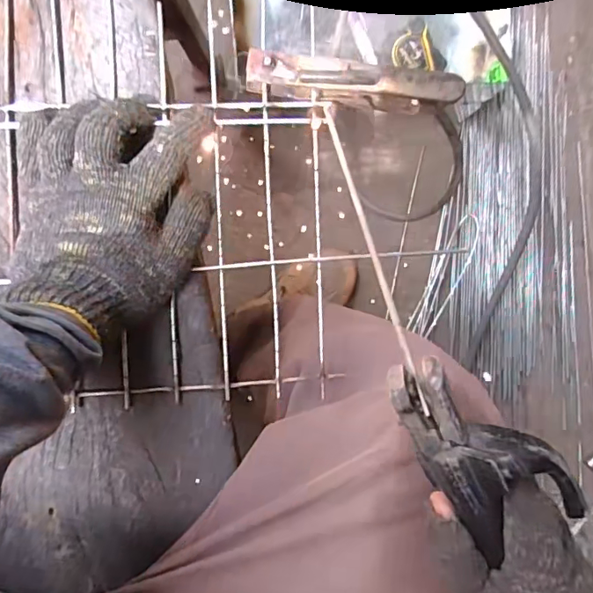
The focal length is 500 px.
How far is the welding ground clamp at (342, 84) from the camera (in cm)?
39.9
